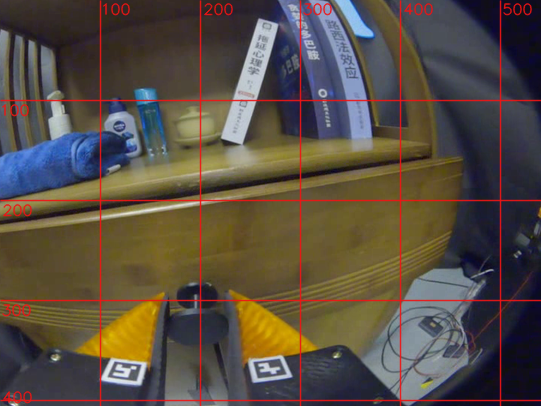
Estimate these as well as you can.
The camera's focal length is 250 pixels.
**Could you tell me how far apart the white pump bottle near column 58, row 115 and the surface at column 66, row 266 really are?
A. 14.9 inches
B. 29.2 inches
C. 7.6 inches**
A

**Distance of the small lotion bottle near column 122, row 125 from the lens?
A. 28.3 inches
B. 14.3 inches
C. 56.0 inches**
B

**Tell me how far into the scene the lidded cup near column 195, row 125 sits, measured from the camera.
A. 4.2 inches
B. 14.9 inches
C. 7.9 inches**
B

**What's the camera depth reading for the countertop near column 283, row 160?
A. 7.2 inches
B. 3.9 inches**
A

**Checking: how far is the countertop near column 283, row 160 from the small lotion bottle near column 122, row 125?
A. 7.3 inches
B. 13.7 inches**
B

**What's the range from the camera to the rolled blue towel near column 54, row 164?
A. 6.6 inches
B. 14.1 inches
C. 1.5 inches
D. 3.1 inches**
A

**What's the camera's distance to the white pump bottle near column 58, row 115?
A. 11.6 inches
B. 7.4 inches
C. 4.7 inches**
A

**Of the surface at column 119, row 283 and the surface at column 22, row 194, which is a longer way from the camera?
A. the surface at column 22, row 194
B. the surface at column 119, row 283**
A

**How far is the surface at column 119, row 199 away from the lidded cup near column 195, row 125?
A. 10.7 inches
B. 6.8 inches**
A

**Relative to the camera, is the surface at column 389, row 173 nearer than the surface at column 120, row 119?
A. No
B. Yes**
B

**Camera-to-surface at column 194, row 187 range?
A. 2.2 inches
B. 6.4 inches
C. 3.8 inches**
B

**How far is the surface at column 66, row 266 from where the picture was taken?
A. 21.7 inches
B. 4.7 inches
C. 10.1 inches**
B

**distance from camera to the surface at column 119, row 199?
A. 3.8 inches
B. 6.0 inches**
B

